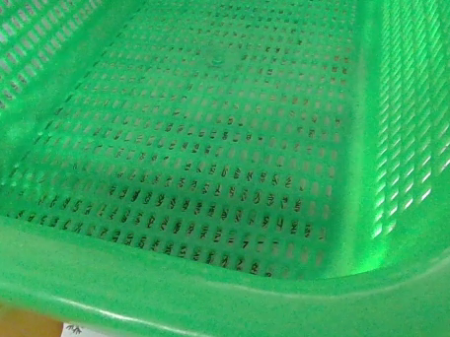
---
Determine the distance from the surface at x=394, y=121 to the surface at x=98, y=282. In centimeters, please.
approx. 15.1 centimetres

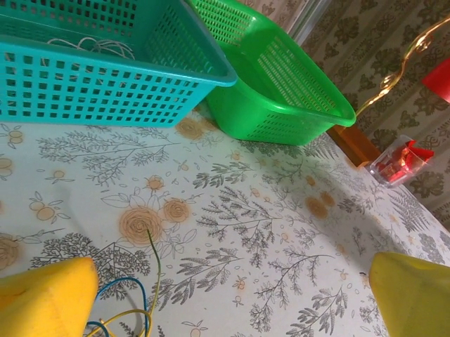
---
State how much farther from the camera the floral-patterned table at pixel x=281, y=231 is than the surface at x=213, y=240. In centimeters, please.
approx. 5.5 centimetres

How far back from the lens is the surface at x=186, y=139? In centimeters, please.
approx. 36.6 centimetres

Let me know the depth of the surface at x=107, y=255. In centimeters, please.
approx. 22.4 centimetres

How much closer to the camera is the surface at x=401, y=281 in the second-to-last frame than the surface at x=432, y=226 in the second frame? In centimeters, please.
48.7 centimetres

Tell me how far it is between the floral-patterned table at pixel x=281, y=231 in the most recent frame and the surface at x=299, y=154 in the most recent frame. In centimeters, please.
approx. 19.0 centimetres

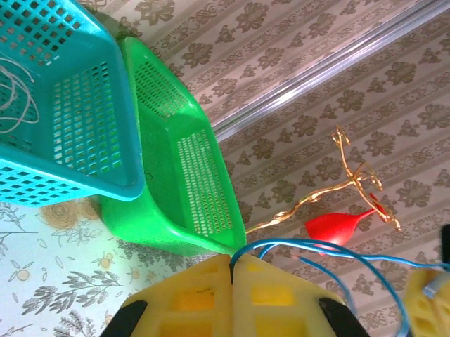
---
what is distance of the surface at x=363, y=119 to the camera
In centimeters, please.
approx. 71.1 centimetres

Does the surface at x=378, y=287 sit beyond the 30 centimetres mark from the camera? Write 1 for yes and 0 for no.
1

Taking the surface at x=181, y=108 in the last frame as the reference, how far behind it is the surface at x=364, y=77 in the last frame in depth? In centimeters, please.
approx. 11.9 centimetres

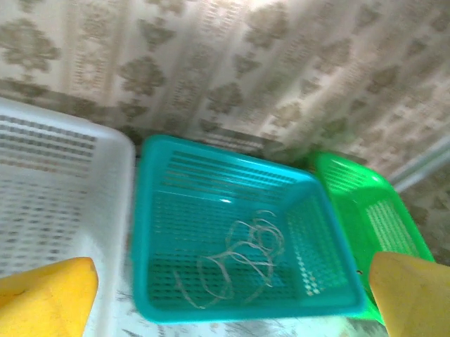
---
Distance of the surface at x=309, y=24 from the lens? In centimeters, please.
approx. 39.7 centimetres

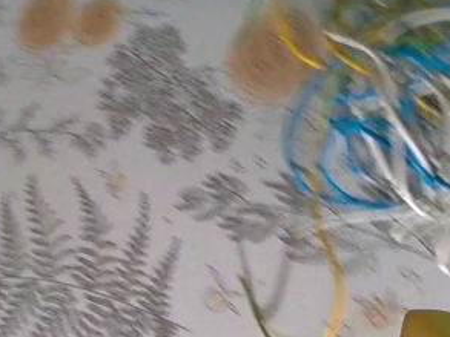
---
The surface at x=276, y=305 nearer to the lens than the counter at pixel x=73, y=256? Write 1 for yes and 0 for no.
1

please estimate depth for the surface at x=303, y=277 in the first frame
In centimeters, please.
approx. 16.4 centimetres

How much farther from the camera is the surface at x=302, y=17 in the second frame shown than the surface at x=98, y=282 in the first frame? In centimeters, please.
70.5 centimetres

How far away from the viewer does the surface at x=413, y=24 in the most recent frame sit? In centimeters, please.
approx. 22.3 centimetres

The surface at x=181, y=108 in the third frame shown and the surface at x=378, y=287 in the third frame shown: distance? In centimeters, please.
approx. 60.4 centimetres

